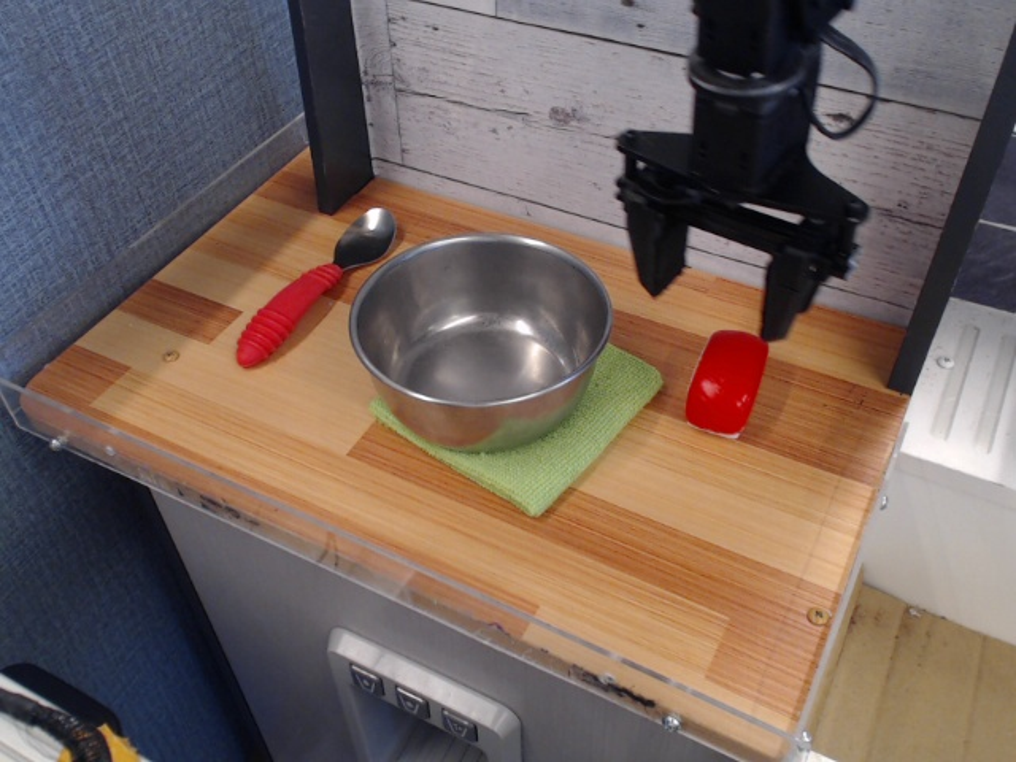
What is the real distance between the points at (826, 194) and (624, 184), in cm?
8.4
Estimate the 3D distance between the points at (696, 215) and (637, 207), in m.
0.024
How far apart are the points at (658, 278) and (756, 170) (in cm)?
7.9
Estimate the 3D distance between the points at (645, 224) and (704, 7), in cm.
9.6
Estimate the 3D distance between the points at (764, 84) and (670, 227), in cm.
9.4
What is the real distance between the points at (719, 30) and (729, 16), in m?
0.006
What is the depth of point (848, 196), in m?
0.350
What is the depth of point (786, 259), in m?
0.359
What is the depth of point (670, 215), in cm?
39.4
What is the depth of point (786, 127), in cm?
35.3
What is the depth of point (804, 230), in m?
0.357
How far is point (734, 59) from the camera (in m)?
0.324
